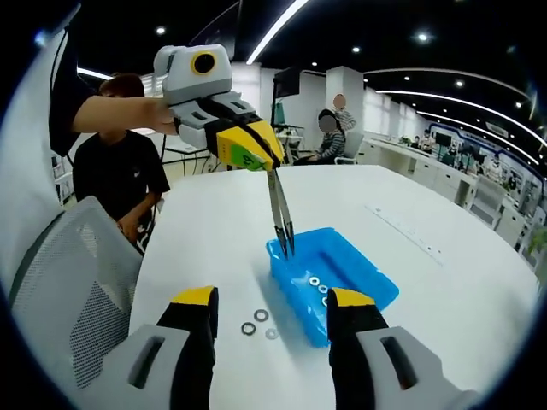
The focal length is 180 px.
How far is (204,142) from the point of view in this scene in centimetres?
14.0

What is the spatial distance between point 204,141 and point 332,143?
86.99 inches

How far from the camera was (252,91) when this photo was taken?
3725 millimetres

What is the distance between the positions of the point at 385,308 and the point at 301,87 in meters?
4.92

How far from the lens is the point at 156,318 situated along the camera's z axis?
0.17m

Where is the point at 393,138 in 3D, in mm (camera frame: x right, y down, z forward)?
(3667, -2154, 4384)

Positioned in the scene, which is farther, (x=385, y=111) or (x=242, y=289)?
(x=385, y=111)

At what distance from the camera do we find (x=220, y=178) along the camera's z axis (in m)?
0.68

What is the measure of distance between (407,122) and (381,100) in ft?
4.98

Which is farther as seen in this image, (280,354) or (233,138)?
(280,354)

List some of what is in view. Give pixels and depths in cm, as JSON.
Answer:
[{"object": "green sticker", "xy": [249, 159], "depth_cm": 12.8}]

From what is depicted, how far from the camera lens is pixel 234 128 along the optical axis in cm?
13.2

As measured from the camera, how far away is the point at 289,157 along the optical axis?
231.0 centimetres

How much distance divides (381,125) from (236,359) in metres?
6.05

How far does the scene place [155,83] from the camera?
2.88m

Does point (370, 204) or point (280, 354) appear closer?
point (280, 354)

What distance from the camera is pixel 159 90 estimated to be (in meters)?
2.98

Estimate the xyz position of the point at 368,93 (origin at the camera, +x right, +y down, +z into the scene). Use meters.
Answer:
(2.742, -3.351, 3.941)
